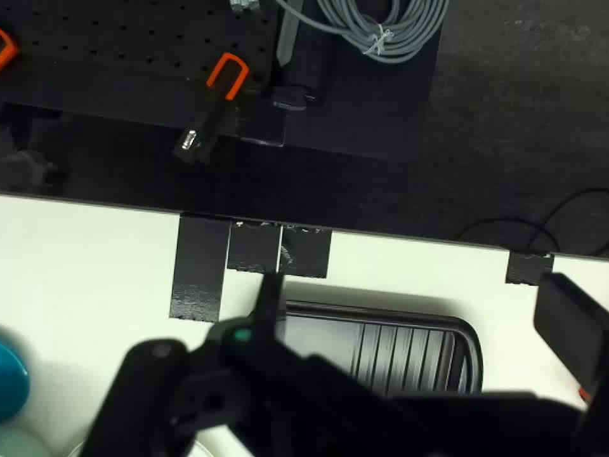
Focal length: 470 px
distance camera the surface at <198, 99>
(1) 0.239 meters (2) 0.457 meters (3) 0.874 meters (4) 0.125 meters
(2)
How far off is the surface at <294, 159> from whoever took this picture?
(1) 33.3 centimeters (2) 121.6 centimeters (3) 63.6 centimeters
(2)
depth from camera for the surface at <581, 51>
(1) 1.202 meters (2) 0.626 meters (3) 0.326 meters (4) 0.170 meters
(1)
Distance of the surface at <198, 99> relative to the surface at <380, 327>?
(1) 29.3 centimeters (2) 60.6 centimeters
(1)
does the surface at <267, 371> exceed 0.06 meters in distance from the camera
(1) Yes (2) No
(1)
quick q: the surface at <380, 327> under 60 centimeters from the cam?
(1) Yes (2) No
(1)
